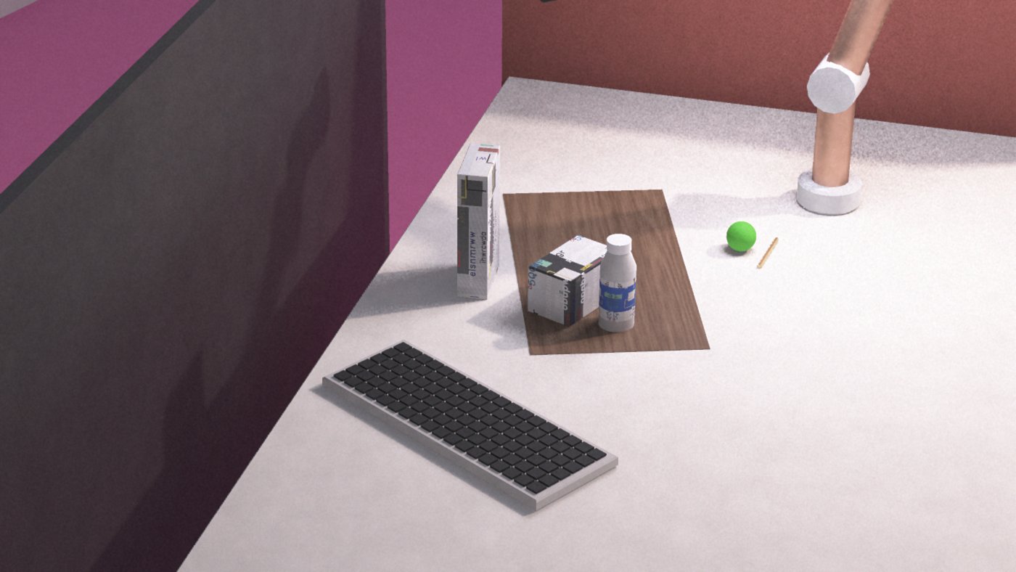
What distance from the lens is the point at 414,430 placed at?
266.5cm

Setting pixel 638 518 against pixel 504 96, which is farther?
pixel 504 96

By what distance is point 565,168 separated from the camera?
10.774 ft

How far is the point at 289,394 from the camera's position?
133.30 inches

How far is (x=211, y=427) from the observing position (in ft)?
10.12

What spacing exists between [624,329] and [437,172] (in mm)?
1988

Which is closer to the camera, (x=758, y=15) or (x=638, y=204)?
(x=638, y=204)

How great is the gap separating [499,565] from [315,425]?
1.128 feet

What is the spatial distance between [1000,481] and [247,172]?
1075mm

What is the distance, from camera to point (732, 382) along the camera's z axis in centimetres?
278.8

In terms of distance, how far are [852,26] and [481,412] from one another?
0.77 metres

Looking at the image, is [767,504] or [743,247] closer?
[767,504]

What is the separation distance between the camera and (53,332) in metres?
2.55

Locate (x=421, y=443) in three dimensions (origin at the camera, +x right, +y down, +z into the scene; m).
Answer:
(-0.099, 0.179, 2.662)

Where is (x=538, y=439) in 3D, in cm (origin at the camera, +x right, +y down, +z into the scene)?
(3.5, 17.3, 264.4)

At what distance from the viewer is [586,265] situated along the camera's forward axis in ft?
9.52

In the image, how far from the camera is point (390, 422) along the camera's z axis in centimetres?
269.3

